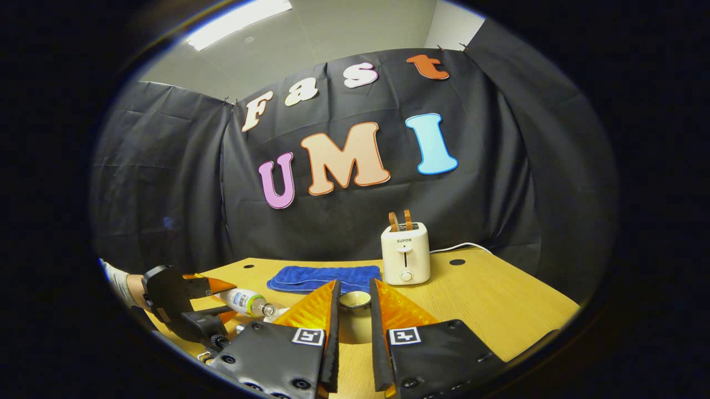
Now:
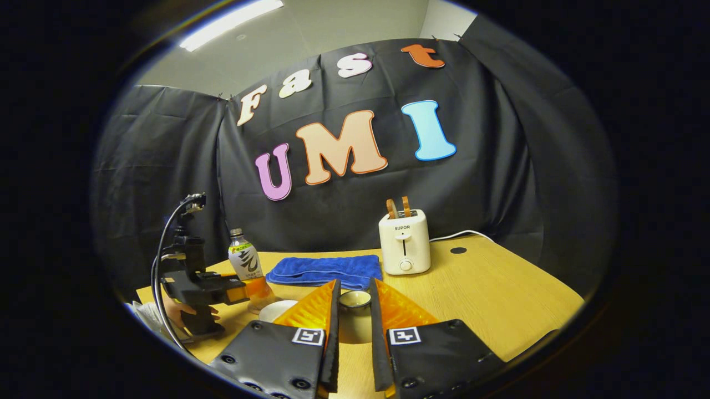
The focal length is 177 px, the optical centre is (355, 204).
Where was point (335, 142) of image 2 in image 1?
[340, 153]
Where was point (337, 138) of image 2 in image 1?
[341, 150]
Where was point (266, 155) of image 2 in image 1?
[270, 163]
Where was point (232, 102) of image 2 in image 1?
[237, 107]
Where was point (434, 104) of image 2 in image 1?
[437, 117]
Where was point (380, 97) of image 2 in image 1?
[385, 109]
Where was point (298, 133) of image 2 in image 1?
[303, 142]
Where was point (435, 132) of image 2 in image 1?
[437, 146]
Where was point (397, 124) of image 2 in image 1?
[401, 137]
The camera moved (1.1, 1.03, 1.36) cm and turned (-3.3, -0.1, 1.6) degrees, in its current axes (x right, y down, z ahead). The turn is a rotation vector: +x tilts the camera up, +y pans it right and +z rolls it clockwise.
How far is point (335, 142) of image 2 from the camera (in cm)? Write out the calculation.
In image 1: (340, 153)
Lens distortion: too large to triangulate
Depth ~ 76.2 cm
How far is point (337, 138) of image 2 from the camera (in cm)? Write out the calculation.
In image 1: (341, 150)
Lens distortion: too large to triangulate
Depth ~ 76.1 cm
